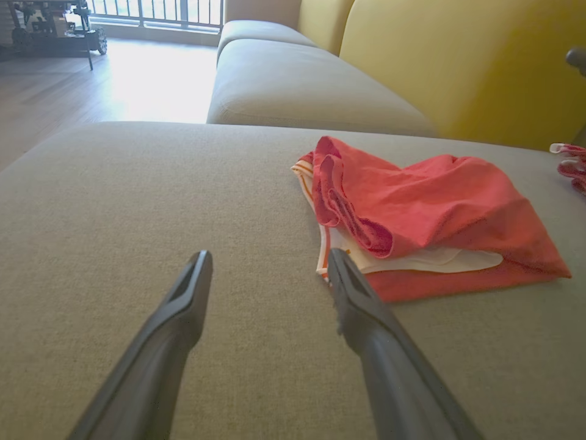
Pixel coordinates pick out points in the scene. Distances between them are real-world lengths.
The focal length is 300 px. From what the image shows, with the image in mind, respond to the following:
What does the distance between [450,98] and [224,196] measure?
74.7cm

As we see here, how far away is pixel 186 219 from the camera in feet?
0.85

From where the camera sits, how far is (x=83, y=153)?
342 mm

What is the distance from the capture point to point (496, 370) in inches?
8.22

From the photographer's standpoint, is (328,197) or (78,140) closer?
(328,197)

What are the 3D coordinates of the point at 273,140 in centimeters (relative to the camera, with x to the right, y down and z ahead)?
(-2.9, -11.2, 42.7)

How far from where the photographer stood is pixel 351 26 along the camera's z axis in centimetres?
148.4

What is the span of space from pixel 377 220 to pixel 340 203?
0.120ft

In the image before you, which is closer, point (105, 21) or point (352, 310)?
point (352, 310)

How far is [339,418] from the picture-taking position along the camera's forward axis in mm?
172

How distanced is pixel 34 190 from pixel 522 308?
455mm

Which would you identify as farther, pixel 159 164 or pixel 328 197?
pixel 159 164

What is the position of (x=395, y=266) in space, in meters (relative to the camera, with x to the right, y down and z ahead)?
(0.074, 0.034, 0.223)

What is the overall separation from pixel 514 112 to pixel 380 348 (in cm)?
86.1

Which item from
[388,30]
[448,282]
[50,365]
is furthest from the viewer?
[388,30]

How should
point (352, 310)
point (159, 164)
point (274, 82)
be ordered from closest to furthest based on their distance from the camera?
point (352, 310) → point (159, 164) → point (274, 82)

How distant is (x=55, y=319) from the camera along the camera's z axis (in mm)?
174

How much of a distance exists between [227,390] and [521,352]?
0.694 feet

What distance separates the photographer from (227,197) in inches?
11.57

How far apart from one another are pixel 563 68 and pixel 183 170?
2.698ft

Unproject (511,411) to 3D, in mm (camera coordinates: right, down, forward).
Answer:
(143, 125, 194)

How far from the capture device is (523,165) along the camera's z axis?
47.5 cm

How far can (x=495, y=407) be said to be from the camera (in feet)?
0.63
